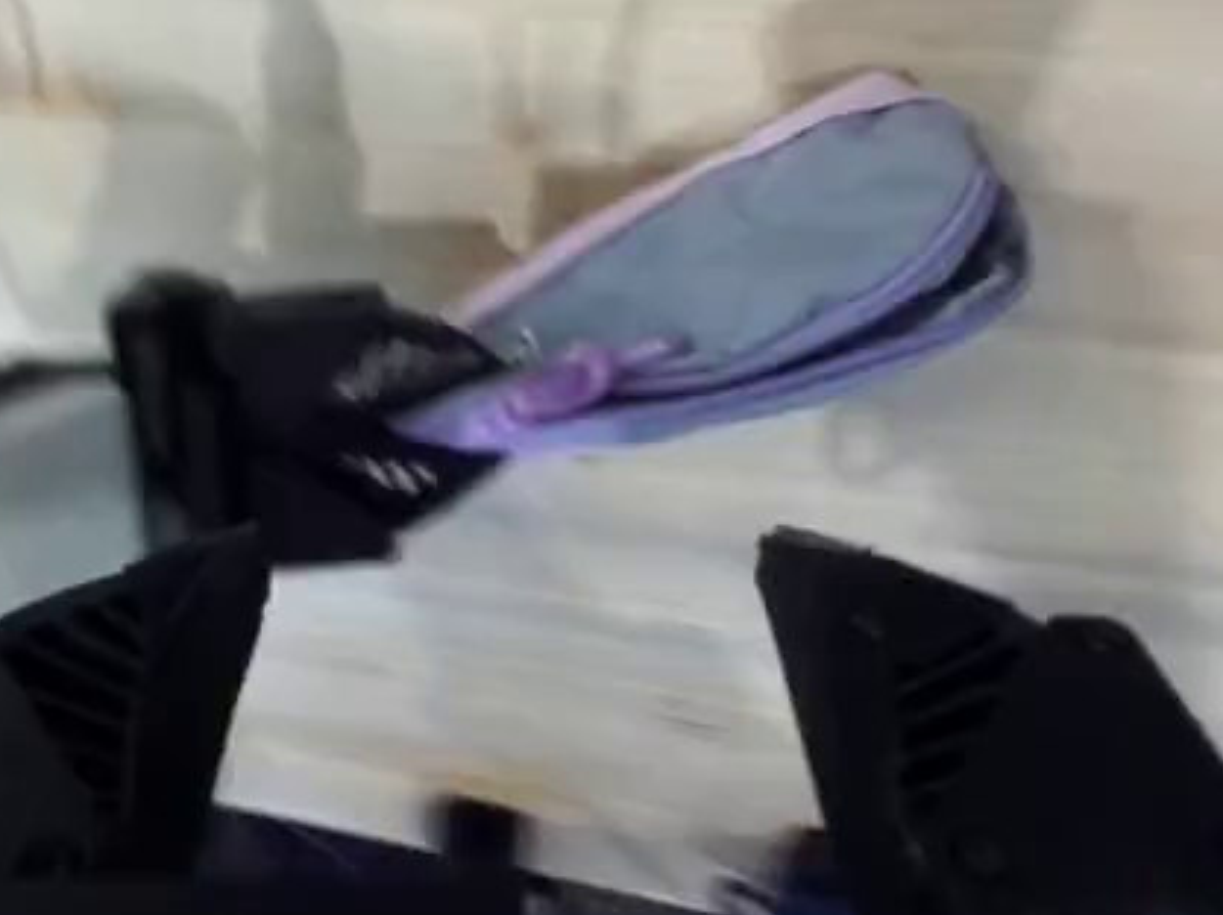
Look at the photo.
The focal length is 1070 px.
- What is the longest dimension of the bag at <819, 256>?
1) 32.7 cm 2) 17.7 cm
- 2
